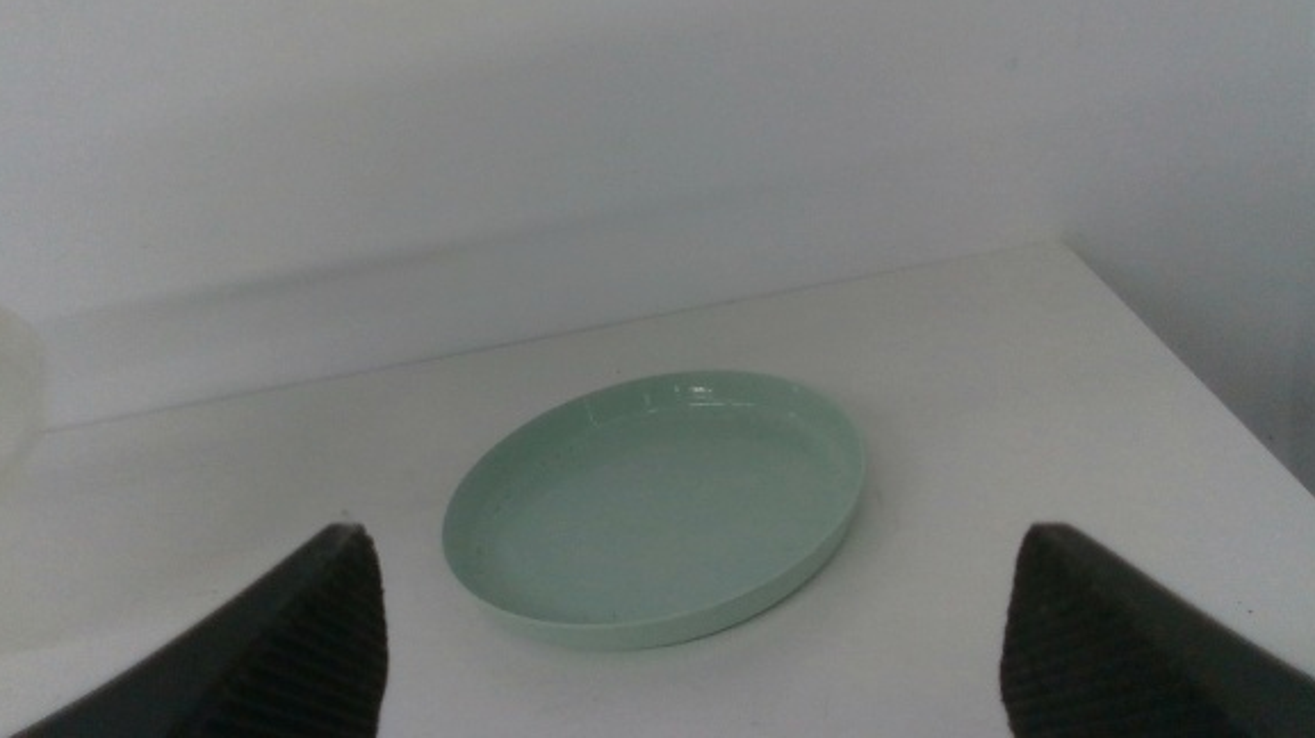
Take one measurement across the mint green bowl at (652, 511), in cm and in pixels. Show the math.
True size ≈ 18.0 cm
Opposite edges: (450, 563), (863, 459)
Apparent size = sqrt((863 - 450)^2 + (563 - 459)^2) = 426 px
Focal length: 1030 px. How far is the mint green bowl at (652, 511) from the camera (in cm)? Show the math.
Distance = focal length * true size / apparent size = 1030 * 18.0 / 426 = 43.5 cm
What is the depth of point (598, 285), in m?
0.640
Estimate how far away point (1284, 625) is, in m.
0.327
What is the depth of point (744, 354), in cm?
58.1
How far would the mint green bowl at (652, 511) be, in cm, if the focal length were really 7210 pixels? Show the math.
Distance = focal length * true size / apparent size = 7210 * 18.0 / 426 = 304.6 cm
